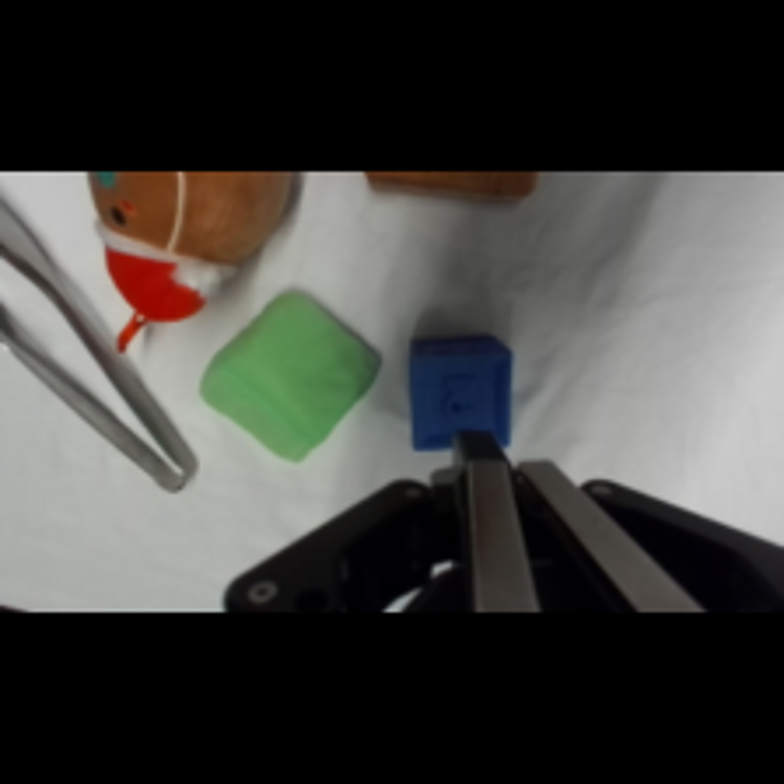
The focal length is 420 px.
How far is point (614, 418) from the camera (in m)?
0.291
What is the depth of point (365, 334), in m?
0.279
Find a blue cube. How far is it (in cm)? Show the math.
Location: (460, 386)
Edges: (411, 393), (509, 393)
Size in the image = 509 − 411 = 98 px
Real size ≈ 5.4 cm
Distance from the camera = focal length × real size ÷ size in the image = 420 × 5.4 ÷ 98 = 23.1 cm
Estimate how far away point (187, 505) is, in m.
0.323
